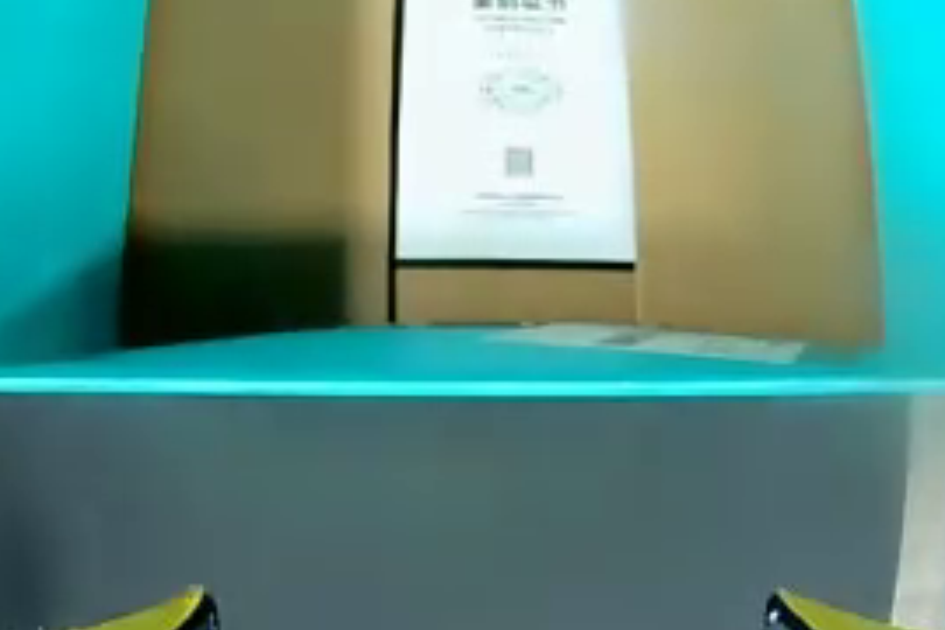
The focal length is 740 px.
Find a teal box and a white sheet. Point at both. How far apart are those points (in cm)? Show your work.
Teal box: at (43, 47), depth ≈ 24.4 cm
White sheet: at (512, 103), depth ≈ 34.7 cm
Gap across the image ≈ 19.5 cm
Depth gap = 34.7 − 24.4 = 10.3 cm
Distance = √(gap across the image² + depth gap²) = √(19.5² + 10.3²) = 22.1 cm
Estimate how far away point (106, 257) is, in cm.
31.7
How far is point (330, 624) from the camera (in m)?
0.35
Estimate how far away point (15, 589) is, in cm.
34.7
